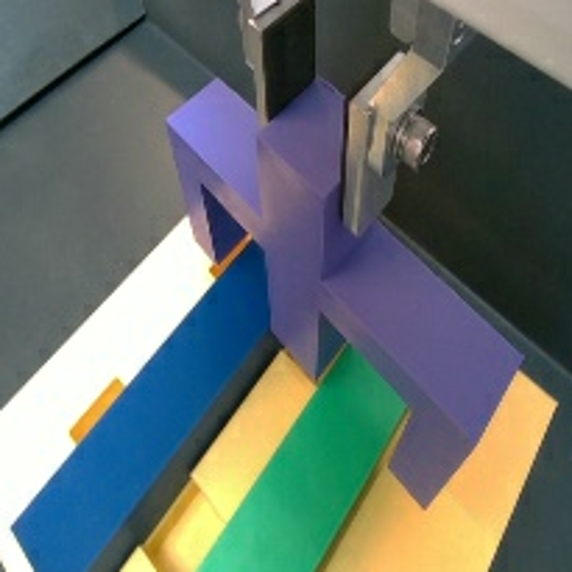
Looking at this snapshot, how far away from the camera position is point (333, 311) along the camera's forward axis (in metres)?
0.161

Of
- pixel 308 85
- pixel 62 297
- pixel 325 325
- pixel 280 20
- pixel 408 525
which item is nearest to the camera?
pixel 280 20

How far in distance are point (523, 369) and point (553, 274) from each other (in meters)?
0.054

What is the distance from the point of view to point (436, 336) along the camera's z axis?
0.480 feet

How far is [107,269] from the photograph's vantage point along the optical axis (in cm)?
34.4

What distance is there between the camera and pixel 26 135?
405mm

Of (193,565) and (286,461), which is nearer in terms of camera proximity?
(286,461)

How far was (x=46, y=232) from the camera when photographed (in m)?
0.360

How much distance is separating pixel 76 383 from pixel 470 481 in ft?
0.706

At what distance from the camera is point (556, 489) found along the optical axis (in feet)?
0.877

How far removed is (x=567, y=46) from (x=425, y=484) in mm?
144

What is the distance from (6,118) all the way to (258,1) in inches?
15.51

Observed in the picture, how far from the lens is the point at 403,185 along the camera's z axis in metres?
0.333

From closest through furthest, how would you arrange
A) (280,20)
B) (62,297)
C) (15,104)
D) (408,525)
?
(280,20)
(408,525)
(62,297)
(15,104)

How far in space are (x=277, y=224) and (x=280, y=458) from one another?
0.086 m

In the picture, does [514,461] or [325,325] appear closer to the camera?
[325,325]

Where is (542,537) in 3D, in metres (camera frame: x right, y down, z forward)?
(0.153, 0.112, 0.258)

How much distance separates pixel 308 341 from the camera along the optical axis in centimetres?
19.4

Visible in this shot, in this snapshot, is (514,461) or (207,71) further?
(207,71)

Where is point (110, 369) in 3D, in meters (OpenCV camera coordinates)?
(-0.100, 0.035, 0.251)

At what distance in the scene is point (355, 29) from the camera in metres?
0.301

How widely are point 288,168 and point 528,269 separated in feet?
0.734

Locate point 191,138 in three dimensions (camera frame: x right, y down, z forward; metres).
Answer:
(-0.041, -0.049, 0.189)
